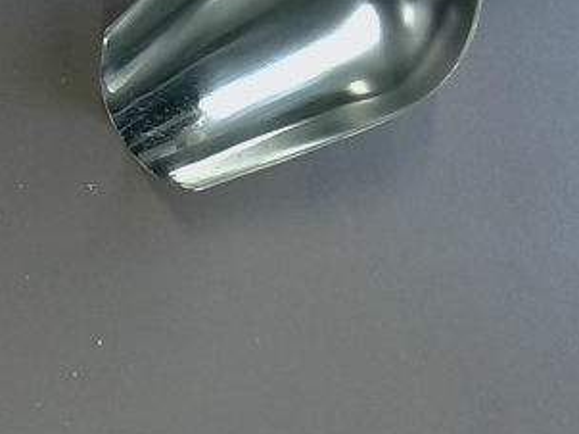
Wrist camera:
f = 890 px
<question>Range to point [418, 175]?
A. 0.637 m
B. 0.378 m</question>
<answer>B</answer>
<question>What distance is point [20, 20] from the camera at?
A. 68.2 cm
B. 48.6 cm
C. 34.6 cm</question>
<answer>C</answer>
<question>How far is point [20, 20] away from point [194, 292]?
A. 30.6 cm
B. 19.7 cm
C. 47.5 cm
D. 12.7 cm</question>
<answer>D</answer>
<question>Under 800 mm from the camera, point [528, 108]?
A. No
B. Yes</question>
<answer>B</answer>
